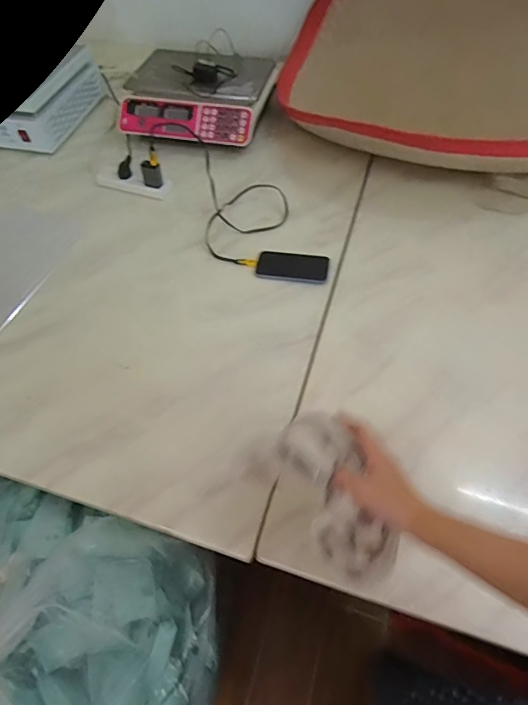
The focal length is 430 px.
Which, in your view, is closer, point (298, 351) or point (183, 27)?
point (298, 351)

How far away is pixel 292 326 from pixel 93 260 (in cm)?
46.1

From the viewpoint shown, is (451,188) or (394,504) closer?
(394,504)

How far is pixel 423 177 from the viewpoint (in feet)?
3.20

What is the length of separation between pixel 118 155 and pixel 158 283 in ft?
1.36

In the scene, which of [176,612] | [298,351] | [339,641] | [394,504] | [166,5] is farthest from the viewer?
[166,5]

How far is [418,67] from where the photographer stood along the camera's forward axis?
1.29 meters

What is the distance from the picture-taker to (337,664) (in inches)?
46.27

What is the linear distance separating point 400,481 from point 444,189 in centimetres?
75.7

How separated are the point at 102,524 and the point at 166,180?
748mm

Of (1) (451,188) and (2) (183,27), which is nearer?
(1) (451,188)

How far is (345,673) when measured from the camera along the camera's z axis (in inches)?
46.08

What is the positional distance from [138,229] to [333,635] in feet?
3.96

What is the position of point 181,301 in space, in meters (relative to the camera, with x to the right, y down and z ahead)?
(-0.156, -0.096, 0.804)

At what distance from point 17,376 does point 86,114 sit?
83.0 cm

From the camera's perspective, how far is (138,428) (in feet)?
2.25

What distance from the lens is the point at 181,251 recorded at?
910mm

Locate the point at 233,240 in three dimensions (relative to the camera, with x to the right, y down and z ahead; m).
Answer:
(-0.065, -0.236, 0.897)

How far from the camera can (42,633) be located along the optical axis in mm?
563

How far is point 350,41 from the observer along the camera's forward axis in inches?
50.64

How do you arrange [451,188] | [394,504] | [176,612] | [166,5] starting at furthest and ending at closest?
1. [166,5]
2. [451,188]
3. [176,612]
4. [394,504]

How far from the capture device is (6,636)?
1.655 ft

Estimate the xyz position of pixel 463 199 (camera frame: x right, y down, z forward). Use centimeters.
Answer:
(44.6, -34.3, 95.3)
